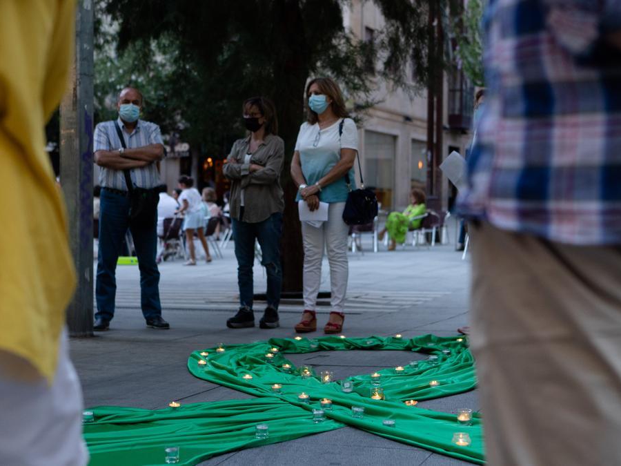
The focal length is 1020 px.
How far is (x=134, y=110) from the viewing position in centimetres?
796

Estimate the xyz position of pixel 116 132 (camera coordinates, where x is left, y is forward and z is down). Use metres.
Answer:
(1.49, 7.84, -0.77)

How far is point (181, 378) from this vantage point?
5783 mm

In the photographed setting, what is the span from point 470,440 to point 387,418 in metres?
0.61

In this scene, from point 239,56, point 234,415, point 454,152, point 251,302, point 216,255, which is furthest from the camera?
point 216,255

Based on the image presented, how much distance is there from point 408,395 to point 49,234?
12.0 ft

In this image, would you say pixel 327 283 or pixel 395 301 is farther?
pixel 327 283

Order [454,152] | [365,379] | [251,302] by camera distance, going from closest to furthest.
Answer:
[365,379], [454,152], [251,302]

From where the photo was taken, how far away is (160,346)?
23.4 ft

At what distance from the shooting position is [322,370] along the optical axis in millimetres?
6106

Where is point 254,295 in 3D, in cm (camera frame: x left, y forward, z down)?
(58, 1069, 66)

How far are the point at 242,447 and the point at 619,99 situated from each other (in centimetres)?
283

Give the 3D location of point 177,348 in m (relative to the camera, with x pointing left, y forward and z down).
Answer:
(0.92, 7.04, 0.80)

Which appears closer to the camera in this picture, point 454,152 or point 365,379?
point 365,379

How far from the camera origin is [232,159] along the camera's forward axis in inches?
325

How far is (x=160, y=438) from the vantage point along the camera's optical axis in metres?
4.15

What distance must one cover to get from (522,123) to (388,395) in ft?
12.1

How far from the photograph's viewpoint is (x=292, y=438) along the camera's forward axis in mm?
4222

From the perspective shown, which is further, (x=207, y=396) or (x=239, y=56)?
(x=239, y=56)

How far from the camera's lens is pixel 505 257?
1.60 metres

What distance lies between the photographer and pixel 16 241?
1642 millimetres

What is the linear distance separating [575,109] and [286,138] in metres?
8.99

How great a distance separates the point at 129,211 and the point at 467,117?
48.9 m
